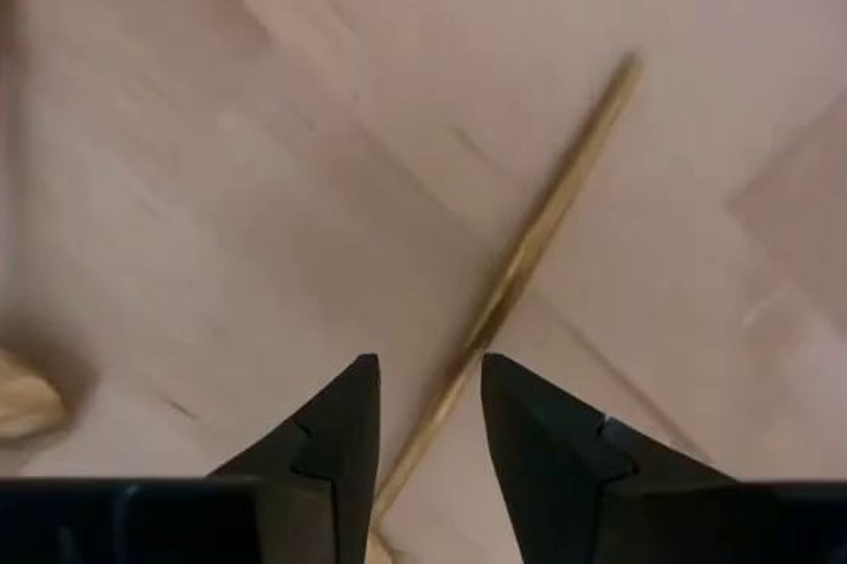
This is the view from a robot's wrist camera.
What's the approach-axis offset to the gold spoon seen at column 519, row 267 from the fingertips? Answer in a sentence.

The along-axis distance from the fingertips to the gold spoon seen at column 519, row 267 works out to 23 mm.

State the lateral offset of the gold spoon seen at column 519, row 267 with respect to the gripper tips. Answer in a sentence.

The arm's lateral step to align the jaws with the gold spoon seen at column 519, row 267 is 21 mm right.

